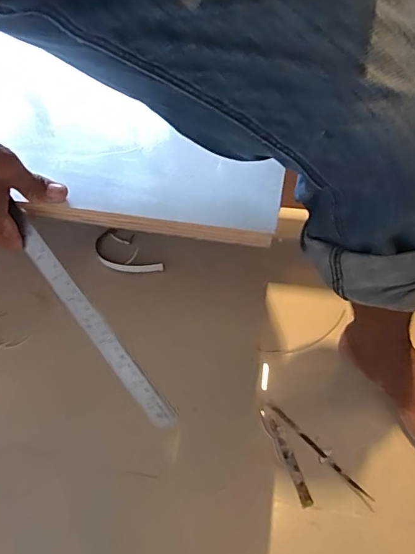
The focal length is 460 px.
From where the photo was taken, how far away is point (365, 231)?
0.374 m

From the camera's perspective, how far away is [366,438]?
63.2 cm

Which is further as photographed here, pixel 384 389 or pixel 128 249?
pixel 128 249

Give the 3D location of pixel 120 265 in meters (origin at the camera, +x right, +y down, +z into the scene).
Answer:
(-0.157, -0.020, 0.817)

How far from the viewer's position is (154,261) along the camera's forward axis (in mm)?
829

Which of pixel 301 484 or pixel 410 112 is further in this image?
pixel 301 484

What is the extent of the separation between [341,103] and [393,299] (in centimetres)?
22.4

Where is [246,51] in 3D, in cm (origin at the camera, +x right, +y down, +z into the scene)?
(2.5, -14.7, 29.7)

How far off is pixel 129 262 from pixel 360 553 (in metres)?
0.545

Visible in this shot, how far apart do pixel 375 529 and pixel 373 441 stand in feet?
0.344

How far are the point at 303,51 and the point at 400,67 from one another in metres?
0.059

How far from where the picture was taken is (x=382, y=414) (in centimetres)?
64.9

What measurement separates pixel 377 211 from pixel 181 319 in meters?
0.481

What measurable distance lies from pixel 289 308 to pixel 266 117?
49.7cm

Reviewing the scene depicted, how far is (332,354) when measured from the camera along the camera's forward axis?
71.2 centimetres

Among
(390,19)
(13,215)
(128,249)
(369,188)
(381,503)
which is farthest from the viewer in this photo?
(128,249)

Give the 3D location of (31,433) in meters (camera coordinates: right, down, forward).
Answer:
(-0.366, 0.326, 0.942)

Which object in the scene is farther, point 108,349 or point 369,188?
point 108,349

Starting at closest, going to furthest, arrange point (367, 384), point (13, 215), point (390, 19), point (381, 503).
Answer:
1. point (390, 19)
2. point (13, 215)
3. point (381, 503)
4. point (367, 384)

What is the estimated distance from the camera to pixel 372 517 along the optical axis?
57.7 centimetres

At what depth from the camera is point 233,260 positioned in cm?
83.0

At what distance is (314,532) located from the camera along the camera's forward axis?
574 mm

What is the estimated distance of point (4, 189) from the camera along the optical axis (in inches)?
16.22
